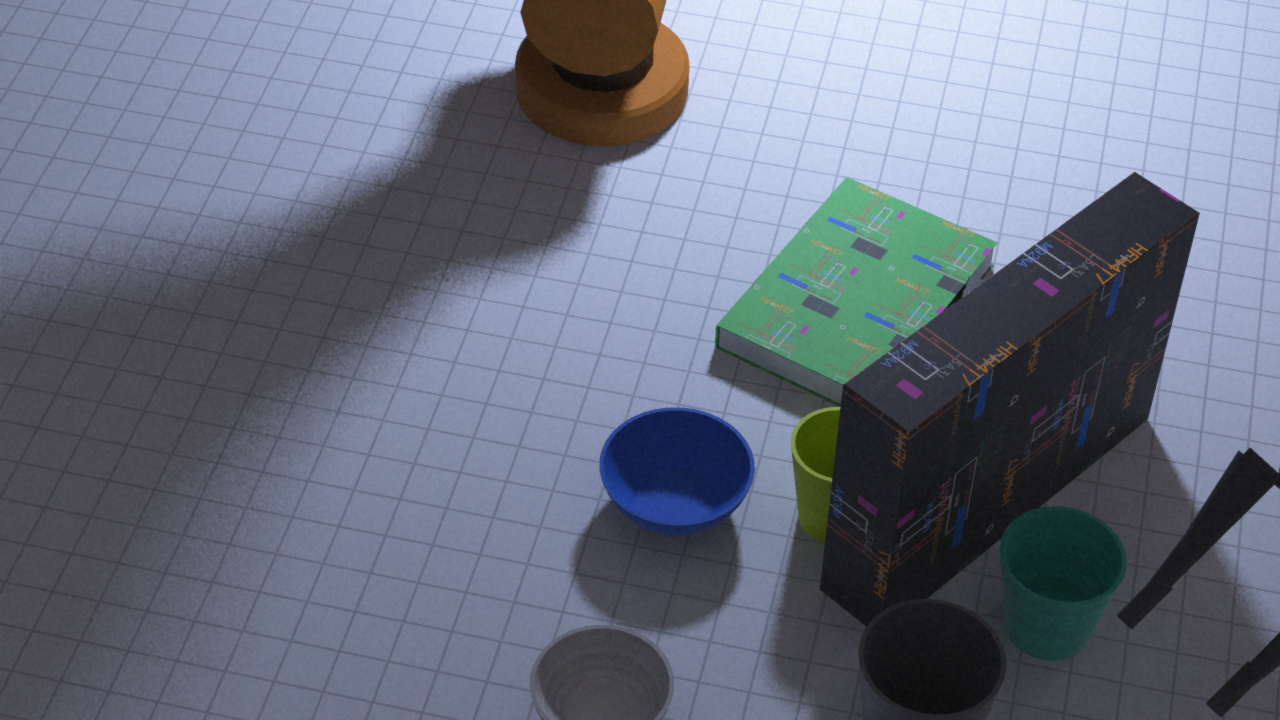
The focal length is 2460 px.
So how far away from us is the book at (851, 289) in this picture? Give it in metres. Reply in plain English. I'd estimate 1.83 meters.
Distance of the bowl at (676, 470) from the lens? Give it in metres. Reply in plain English. Looks like 1.73 meters.
Along the viewing direction, how far away is the cup at (1059, 572)? Give it in metres. Reply in plain English. 1.65 meters, roughly.
Which one is closer to the lens, the spot at pixel (497, 151) or the spot at pixel (631, 516), in this image? Reply in plain English. The spot at pixel (631, 516), it seems.
Compute the depth of the box at (1003, 398) in camera coordinates. Give it in metres. Reply in plain English. 1.57 meters.
What distance separates the spot at pixel (1091, 572) from the camera? Give it in metres. Reply in plain English. 1.64 meters or so.
I'd like to know the distance between the box at (1003, 398) and the book at (851, 289). Give it in metres. Reply in plain English. My estimate is 0.29 meters.
Report the point-to-point distance between the bowl at (676, 470) and the cup at (1059, 572). Give it in metres. Reply in plain English. Estimated: 0.28 meters.
